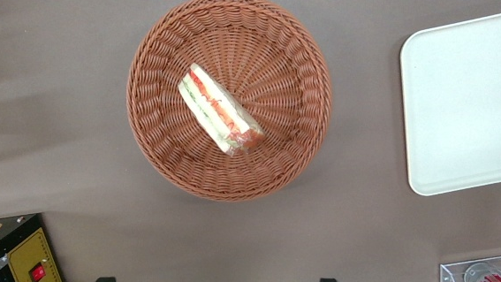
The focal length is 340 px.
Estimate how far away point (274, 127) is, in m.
0.539
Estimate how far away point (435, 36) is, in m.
0.511
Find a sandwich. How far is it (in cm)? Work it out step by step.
Position in the image: (219, 119)
Endpoints: (201, 125), (232, 96)
Size in the image = √((232 - 201)² + (125 - 96)²) = 42 px
Real size ≈ 5.6 cm
Depth = focal length · real size / size in the image = 340 · 5.6 / 42 = 45.3 cm
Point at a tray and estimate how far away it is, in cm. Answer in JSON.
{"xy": [470, 102], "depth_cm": 54.1}
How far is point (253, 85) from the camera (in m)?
0.512
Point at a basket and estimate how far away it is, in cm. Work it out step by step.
Position in the image: (161, 134)
Endpoints: (126, 97), (330, 97)
Size in the image = 330 - 126 = 204 px
Real size ≈ 29.0 cm
Depth = focal length · real size / size in the image = 340 · 29.0 / 204 = 48.3 cm
